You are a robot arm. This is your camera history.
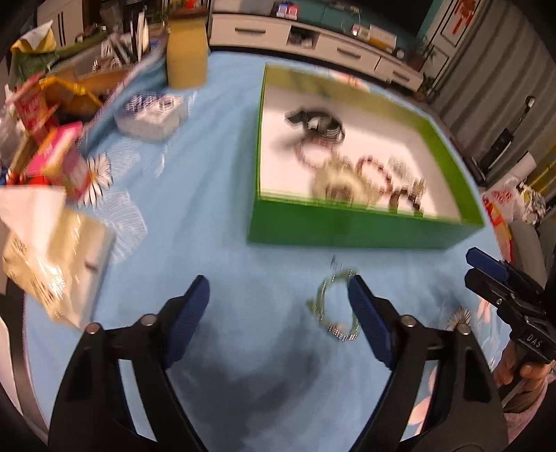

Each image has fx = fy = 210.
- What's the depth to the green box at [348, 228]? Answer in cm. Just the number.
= 15.1
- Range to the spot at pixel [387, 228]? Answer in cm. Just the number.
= 15.2
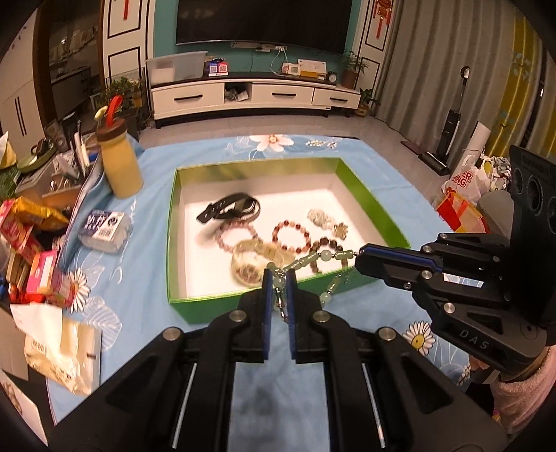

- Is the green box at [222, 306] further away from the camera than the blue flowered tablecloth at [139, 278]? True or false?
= False.
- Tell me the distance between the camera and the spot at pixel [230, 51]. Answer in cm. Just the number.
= 145.6
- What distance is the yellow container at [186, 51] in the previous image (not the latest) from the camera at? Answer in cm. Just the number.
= 21.5
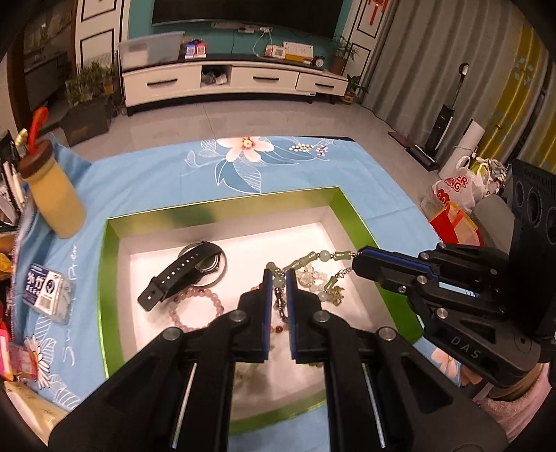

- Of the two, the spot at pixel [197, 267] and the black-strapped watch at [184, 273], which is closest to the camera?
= black-strapped watch at [184, 273]
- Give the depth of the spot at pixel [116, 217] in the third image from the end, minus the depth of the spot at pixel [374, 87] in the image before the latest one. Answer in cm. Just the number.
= -198.6
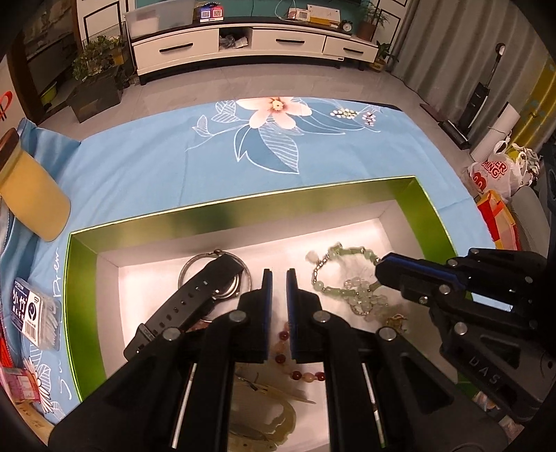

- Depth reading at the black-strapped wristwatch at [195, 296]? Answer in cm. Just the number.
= 12.2
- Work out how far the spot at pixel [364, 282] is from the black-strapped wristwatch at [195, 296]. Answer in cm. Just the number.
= 14.2
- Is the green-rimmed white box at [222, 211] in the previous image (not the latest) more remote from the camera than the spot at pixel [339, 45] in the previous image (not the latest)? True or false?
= False.
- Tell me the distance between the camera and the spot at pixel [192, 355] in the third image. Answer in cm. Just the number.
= 6.3
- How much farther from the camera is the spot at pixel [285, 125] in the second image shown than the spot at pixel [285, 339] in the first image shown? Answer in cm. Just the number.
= 156.9
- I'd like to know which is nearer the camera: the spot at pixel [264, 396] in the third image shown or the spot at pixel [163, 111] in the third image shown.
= spot at pixel [264, 396] in the third image shown
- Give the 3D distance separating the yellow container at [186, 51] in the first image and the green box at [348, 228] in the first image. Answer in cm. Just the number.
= 31.7
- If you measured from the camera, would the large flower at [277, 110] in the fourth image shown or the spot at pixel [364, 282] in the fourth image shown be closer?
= spot at pixel [364, 282] in the fourth image shown
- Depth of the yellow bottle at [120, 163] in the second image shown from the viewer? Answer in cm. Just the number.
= 28.6
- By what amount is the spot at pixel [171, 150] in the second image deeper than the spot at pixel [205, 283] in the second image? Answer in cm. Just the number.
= 19.2
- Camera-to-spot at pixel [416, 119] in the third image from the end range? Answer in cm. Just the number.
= 183.9
